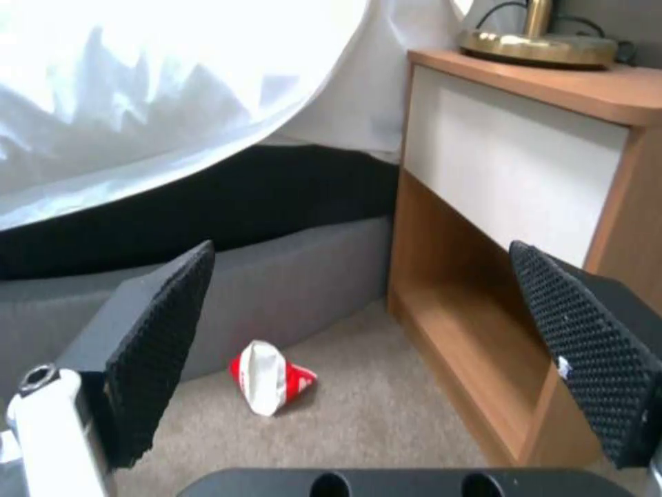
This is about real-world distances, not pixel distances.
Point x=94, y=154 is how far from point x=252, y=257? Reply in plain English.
The distance from point x=252, y=257 to point x=94, y=154 is 268 millimeters.
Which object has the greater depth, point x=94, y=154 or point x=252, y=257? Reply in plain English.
Comparing point x=252, y=257 and point x=94, y=154, the more distant object is point x=252, y=257.
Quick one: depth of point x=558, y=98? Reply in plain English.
Point x=558, y=98 has a depth from the camera of 335 millimeters.
